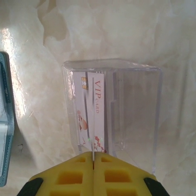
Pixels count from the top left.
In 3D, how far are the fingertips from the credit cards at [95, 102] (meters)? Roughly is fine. Approximately 0.06 m.
